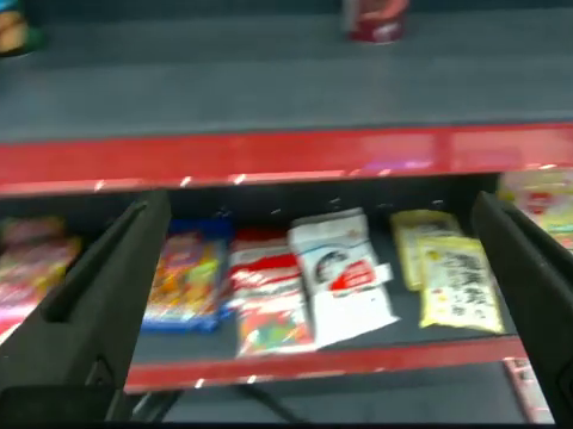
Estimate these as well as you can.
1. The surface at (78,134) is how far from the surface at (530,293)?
about 34 cm
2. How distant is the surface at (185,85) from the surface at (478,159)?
about 29 cm
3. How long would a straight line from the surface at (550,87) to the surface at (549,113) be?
about 6 cm
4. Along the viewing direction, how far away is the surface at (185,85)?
about 40 cm
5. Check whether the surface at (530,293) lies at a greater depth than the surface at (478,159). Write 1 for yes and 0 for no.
0
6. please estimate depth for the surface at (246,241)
about 77 cm
